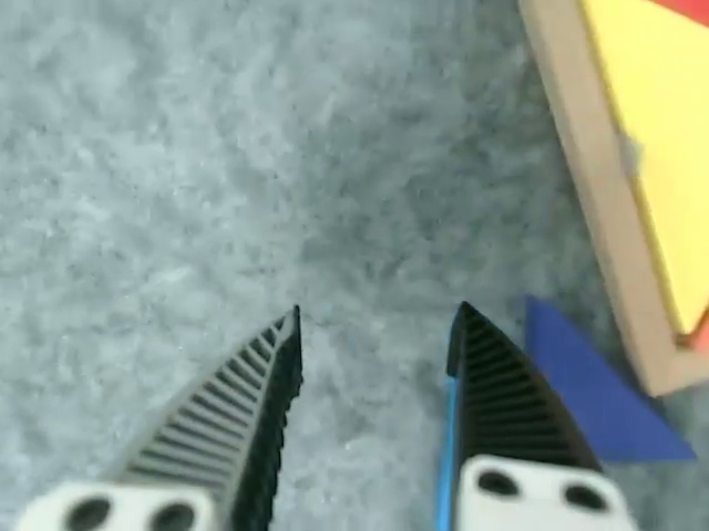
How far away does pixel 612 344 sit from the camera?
14.5 cm

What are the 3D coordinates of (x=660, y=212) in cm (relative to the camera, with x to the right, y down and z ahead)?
(7.9, -1.4, 12.9)

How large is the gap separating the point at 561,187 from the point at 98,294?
0.455 feet

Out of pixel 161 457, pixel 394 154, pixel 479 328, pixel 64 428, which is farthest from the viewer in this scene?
pixel 64 428

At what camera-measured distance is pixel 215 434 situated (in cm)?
8.7

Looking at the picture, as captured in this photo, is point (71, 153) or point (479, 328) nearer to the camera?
point (479, 328)

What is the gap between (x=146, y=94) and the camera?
0.14 metres

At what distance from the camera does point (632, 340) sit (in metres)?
0.14

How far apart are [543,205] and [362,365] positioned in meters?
0.07

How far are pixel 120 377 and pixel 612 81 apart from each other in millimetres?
161

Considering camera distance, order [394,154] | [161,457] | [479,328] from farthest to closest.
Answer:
[394,154] → [479,328] → [161,457]

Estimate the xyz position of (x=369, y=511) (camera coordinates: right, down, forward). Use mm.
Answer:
(5, 77, 158)

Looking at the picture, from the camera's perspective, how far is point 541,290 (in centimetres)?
14.4

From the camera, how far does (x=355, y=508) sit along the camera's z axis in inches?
6.22

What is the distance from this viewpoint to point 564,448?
3.26 inches

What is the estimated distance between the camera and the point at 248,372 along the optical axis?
0.10m

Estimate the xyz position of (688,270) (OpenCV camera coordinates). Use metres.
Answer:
(0.087, 0.001, 0.131)

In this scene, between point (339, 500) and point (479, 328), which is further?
point (339, 500)

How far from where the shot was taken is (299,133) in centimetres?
14.0

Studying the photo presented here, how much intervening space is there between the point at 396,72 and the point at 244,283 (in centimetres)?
7.4

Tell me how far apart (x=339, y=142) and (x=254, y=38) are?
0.04 metres

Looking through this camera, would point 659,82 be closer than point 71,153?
Yes

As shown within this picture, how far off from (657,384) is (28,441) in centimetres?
19.1
